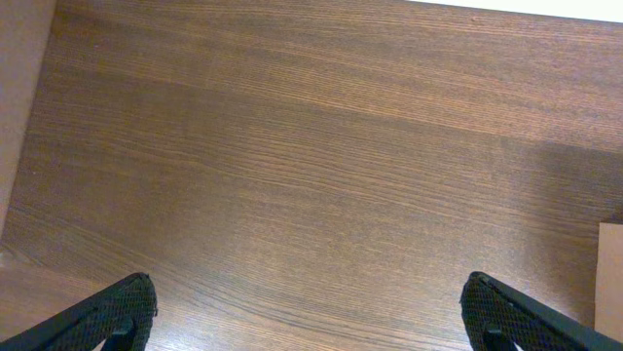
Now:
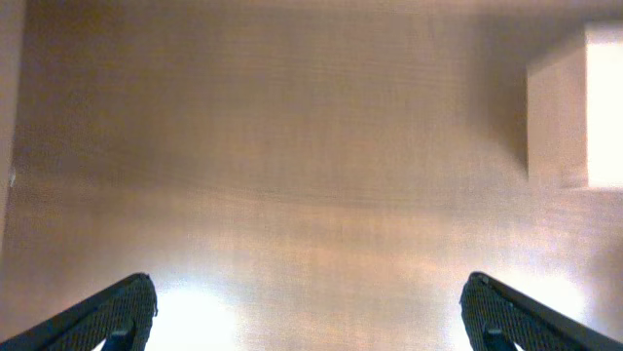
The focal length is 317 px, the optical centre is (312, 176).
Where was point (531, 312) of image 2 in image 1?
on the gripper
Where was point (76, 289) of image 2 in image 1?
out of view
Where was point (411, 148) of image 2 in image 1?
[452, 291]
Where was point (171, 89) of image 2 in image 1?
[185, 185]
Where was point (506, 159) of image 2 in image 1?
hidden
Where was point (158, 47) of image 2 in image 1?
[175, 136]
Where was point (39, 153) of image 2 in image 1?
[31, 236]
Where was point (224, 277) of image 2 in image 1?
out of view
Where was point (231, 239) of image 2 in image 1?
out of view
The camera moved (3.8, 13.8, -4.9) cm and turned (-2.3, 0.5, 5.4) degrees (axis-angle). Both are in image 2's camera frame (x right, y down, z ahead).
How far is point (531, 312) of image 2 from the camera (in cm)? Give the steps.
Same point in image 1: it moves with the camera, so can't triangulate
Depth ≈ 6.8 cm
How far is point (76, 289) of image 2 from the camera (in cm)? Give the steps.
Same point in image 1: out of view, so can't triangulate
Depth ≈ 47.1 cm
